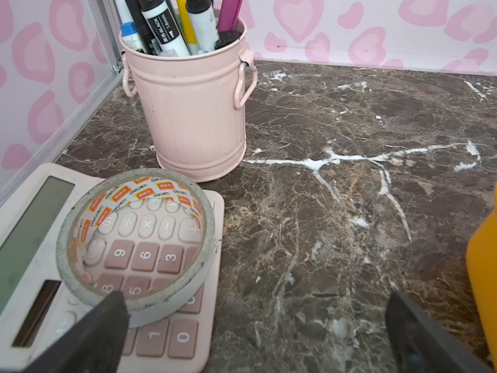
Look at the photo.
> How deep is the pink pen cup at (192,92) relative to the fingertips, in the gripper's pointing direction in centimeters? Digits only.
12.5
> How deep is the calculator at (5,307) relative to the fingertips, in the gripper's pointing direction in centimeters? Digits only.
3.6
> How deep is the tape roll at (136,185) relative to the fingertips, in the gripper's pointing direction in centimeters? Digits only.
10.3
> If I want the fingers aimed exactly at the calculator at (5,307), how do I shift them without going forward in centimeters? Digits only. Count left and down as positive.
[14.1, 5.4]
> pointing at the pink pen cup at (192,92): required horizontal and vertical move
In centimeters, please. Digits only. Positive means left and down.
[4.4, -3.6]
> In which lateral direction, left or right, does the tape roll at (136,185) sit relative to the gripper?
left
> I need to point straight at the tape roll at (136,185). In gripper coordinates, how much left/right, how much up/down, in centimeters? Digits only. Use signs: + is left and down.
[8.6, 2.2]
